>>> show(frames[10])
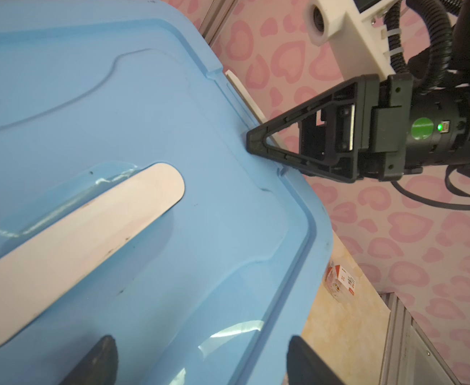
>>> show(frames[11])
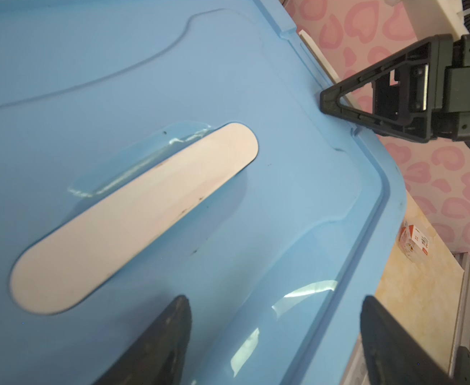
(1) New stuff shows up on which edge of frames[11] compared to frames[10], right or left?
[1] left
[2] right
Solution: 1
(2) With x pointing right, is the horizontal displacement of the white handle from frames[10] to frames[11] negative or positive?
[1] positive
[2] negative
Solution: 1
